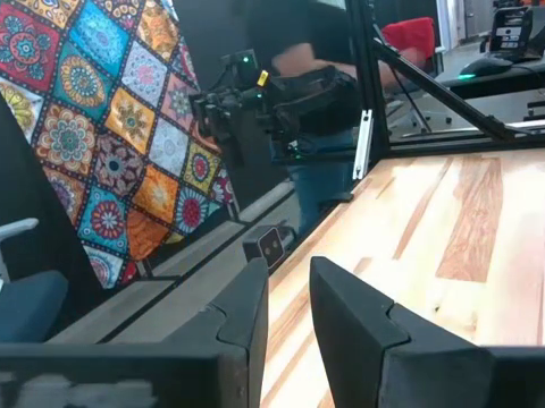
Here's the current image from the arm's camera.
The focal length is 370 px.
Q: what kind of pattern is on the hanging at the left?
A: it has a patchwork of colourful squares filled with floral, mandala-like designs.
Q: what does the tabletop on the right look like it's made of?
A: it looks like it's made of light-coloured wood.
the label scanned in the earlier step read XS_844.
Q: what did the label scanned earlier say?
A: the label scanned earlier read XS_844.
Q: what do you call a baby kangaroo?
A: a joey
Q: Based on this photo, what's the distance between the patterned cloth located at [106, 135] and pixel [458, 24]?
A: That's roughly 14.6 ft.
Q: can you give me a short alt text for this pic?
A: a wrist camera view past dark gripper jaws, with a work surface, a robot arm and a colourful hanging in a workspace.
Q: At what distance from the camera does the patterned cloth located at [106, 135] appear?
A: 6.8 ft, roughly.
